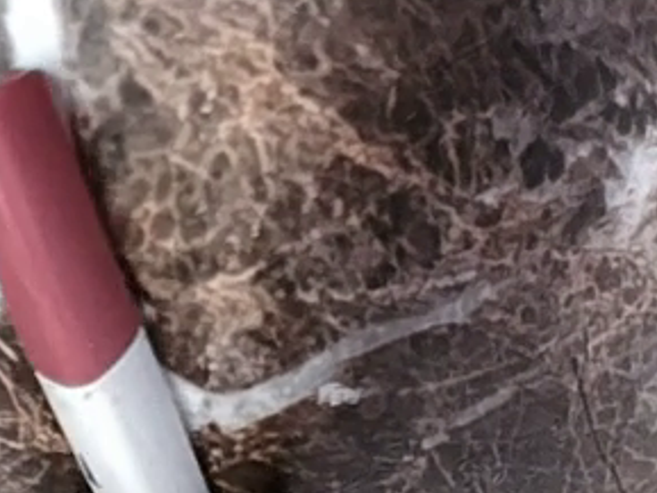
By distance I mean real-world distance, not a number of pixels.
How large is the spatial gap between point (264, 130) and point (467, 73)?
0.022m

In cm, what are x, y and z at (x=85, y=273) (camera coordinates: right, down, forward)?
(-2.3, 0.3, 7.3)

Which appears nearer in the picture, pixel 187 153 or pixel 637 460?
pixel 187 153

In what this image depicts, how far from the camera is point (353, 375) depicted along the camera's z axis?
0.307ft

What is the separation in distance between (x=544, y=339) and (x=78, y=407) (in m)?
0.057

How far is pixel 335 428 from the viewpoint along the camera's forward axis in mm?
96

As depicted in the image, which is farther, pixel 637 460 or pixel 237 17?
pixel 637 460

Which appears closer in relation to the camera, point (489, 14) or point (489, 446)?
point (489, 14)

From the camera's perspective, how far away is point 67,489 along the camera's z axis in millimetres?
93

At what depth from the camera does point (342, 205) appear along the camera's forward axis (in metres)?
0.084

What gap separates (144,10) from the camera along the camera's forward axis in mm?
71

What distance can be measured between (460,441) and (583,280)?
0.026 metres

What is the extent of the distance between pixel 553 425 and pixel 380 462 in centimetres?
2.5

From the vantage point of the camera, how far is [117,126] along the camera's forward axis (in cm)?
7.5

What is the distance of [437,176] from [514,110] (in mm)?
11

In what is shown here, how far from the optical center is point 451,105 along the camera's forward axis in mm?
82

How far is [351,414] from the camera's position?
9.6cm

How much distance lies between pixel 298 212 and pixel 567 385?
0.046 metres

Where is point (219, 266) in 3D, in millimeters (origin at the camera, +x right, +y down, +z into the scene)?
(-12, 2, 84)

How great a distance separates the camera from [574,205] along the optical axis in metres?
0.091

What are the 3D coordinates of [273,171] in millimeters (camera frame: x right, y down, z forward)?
(-6, -8, 81)
